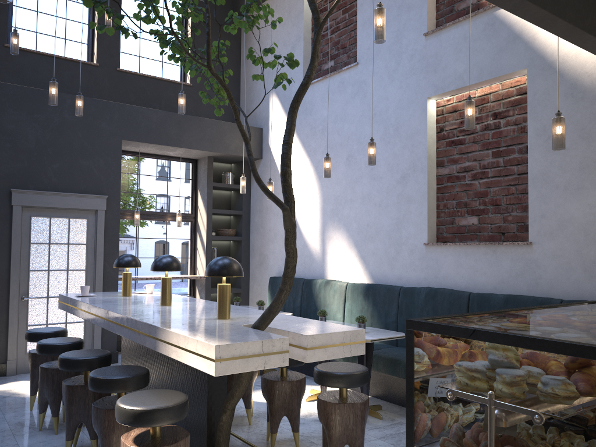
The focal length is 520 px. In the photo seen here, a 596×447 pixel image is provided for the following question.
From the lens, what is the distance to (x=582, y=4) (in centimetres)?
231

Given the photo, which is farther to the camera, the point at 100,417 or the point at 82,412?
the point at 82,412

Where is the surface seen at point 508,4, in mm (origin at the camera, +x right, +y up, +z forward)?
(845, 897, 2067)

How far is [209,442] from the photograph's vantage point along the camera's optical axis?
3.44 meters

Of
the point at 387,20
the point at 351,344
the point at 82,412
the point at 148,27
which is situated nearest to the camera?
the point at 351,344

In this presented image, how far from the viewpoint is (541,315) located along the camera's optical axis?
1.74 metres

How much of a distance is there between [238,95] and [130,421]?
7.24m

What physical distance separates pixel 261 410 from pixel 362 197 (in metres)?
2.85

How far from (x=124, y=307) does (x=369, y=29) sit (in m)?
4.49

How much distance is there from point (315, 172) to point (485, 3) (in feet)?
9.72

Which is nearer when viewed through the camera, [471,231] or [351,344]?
[351,344]

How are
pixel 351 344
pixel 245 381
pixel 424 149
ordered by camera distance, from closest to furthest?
pixel 351 344 < pixel 245 381 < pixel 424 149

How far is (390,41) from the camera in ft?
20.1

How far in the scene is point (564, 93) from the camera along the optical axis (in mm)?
4421

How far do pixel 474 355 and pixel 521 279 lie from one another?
3646mm

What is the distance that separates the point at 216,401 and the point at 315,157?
14.4 ft

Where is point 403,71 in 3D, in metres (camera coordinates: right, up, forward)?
(1.21, 1.80, 5.94)

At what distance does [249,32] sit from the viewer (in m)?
8.83

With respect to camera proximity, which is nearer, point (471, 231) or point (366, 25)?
point (471, 231)

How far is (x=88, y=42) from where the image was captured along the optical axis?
7.71m

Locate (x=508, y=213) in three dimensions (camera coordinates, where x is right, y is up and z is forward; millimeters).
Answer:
(2029, 145, 4962)

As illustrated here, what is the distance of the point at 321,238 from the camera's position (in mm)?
7038

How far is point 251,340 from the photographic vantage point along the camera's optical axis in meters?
2.61
